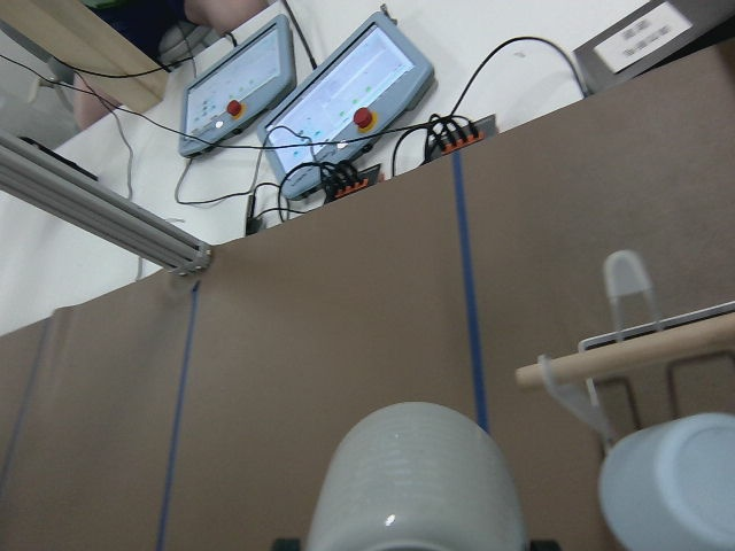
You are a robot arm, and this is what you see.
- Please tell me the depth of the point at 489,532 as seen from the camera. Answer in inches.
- about 5.3 inches
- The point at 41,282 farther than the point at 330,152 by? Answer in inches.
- about 17.6 inches
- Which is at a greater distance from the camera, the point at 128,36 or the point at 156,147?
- the point at 128,36
